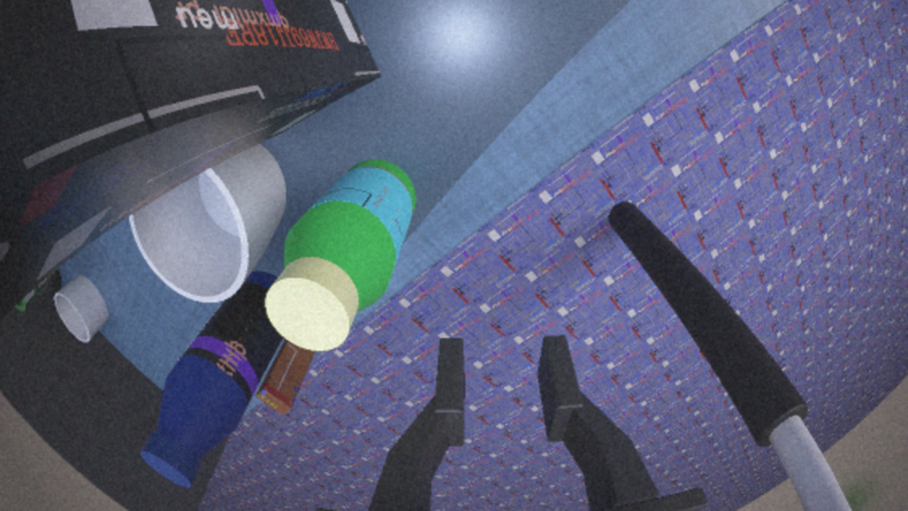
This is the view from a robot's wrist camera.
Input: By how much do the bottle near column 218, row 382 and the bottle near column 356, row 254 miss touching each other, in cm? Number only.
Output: 7
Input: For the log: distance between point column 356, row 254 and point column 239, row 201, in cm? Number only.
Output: 7
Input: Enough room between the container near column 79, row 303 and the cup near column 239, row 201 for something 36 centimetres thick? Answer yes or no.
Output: no
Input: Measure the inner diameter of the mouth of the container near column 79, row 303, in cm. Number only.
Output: 6
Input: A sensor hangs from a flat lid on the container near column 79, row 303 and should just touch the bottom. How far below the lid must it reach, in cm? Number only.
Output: 3
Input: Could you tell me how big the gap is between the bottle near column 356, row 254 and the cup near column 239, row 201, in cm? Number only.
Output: 3
